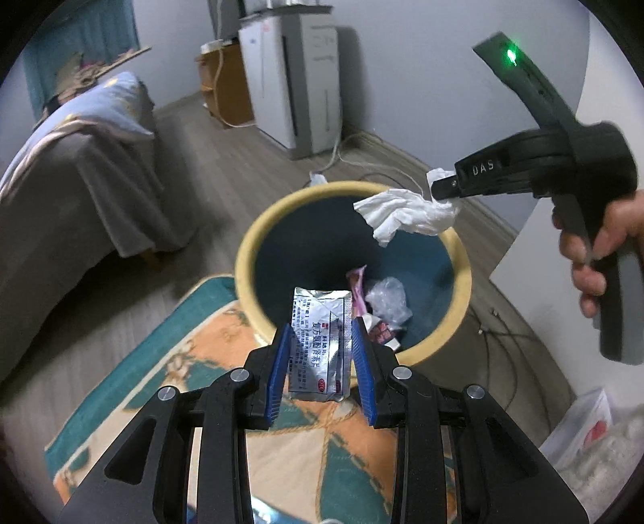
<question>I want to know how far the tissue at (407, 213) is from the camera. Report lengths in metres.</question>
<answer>0.199</answer>
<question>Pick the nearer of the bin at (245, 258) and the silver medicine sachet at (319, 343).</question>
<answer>silver medicine sachet</answer>
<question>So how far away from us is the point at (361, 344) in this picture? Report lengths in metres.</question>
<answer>0.096</answer>
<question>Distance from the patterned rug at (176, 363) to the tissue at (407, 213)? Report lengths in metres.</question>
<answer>0.272</answer>
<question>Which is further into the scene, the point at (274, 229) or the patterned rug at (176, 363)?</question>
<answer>point at (274, 229)</answer>
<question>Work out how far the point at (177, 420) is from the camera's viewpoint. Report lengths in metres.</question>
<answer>0.053</answer>
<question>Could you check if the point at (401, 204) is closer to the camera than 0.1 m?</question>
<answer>no</answer>
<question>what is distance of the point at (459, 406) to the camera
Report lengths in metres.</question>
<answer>0.062</answer>
